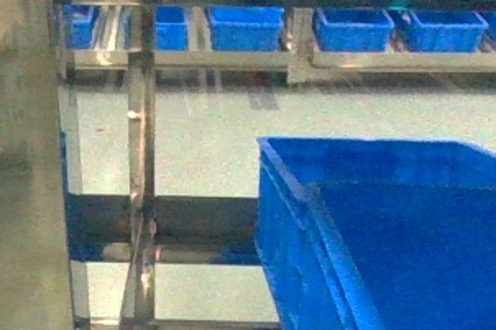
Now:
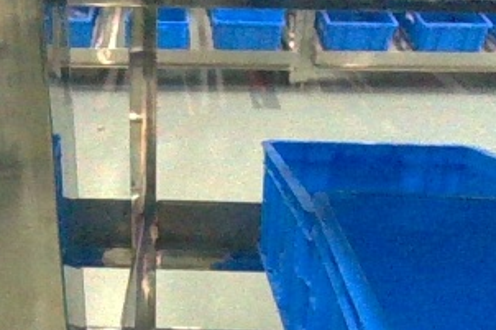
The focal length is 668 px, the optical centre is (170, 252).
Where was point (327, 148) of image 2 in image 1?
[322, 144]
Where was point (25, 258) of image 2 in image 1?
[34, 226]
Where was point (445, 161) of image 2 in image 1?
[437, 156]
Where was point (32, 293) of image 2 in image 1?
[40, 259]
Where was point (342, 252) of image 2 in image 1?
[332, 237]
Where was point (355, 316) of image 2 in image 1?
[343, 295]
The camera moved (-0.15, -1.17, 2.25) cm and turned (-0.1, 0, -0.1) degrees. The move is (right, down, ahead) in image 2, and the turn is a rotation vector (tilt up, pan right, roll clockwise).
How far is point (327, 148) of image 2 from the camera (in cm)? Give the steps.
Match in image 1: (322, 144)
Lens distortion: small
Corrected for the turn = (322, 144) rotated by (0.1, 0, 0.1) degrees = (322, 143)
Shift in x = 322 - 327 = -5 px, too small to triangulate
Depth: about 100.0 cm
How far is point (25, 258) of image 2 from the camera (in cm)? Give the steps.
Match in image 1: (34, 226)
Lens distortion: small
Corrected for the turn = (34, 226) rotated by (0.1, 0, 0.1) degrees = (34, 225)
Shift in y = 225 - 258 = -33 px
Pixels from centre = 225 - 252 = -27 px
Depth = (focal length * move down - pixels from centre * move ahead) / shift = (668 * (-1.17) - (-27) * 2.25) / (-33) = (-781.56 - (-60.75)) / (-33) = -720.81 / (-33) = 21.8 cm
